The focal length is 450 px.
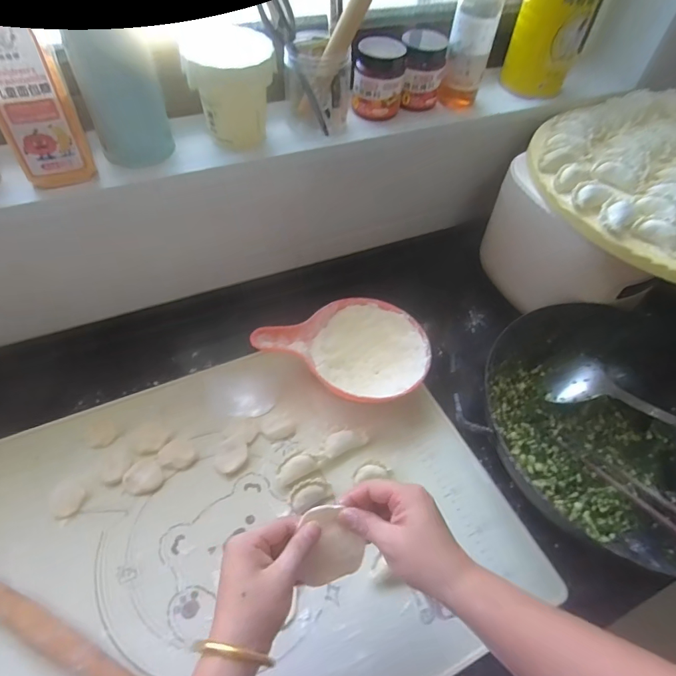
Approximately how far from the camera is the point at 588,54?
803mm

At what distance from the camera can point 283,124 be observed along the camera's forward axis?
2.054 feet

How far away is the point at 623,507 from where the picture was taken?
1.768 feet

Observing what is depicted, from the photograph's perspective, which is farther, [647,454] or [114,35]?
[647,454]

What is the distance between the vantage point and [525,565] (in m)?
0.497

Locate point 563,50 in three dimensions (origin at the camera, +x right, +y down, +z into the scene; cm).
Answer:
(32.9, -42.0, 65.9)

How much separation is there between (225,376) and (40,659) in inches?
13.18

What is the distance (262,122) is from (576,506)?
0.597m

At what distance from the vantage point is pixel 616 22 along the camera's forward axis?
0.748 metres

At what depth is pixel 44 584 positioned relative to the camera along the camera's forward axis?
1.527 ft

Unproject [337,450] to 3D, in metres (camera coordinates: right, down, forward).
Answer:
(0.000, 0.140, 0.564)

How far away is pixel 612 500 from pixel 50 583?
63.2cm

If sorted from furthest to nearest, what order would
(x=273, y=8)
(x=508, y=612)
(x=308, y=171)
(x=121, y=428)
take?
(x=308, y=171) → (x=121, y=428) → (x=273, y=8) → (x=508, y=612)

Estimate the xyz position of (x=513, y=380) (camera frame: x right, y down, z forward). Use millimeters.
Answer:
(239, 58, 613)

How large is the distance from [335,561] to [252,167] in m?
0.557

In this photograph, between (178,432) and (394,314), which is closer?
(178,432)

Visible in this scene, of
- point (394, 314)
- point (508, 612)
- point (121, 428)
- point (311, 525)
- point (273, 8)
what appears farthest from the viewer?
point (394, 314)

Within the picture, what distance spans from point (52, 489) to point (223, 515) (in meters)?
0.207

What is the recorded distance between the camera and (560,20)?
24.88 inches

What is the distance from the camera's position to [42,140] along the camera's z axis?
1.563 feet

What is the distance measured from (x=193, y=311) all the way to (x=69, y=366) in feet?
0.655

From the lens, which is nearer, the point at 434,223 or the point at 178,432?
the point at 178,432

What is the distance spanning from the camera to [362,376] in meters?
0.640
